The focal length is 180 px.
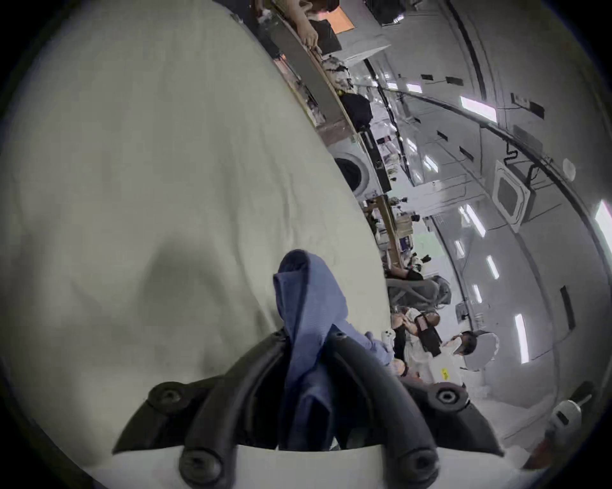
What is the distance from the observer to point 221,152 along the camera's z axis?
0.625 ft

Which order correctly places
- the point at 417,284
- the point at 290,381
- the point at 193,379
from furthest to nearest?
the point at 417,284
the point at 193,379
the point at 290,381

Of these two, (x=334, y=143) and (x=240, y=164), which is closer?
(x=240, y=164)

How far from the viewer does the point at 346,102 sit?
864 mm

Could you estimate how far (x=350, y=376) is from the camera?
0.201ft

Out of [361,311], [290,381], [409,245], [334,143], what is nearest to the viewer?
[290,381]

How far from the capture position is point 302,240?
0.32 metres

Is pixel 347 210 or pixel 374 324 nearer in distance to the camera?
pixel 374 324

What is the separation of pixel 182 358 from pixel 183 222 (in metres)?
0.12

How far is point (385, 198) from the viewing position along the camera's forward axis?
5.246 feet

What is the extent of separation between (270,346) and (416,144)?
965.8 cm

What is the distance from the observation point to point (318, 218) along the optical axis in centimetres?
41.6

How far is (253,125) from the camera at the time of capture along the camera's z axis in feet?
0.88

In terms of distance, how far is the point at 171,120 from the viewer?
0.415 ft

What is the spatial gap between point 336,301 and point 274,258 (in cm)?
14.4

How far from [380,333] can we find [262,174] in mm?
817

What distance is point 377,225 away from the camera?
4.47m

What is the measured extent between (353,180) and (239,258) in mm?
1378

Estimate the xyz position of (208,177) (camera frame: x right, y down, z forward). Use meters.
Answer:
(-0.105, -0.072, 0.168)

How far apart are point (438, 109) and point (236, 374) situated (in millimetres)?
9447

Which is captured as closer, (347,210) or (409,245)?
(347,210)

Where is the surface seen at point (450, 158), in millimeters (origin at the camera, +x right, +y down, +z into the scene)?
(5997, -3620, 5387)

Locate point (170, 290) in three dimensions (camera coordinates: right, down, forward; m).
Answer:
(-0.107, 0.036, 0.114)
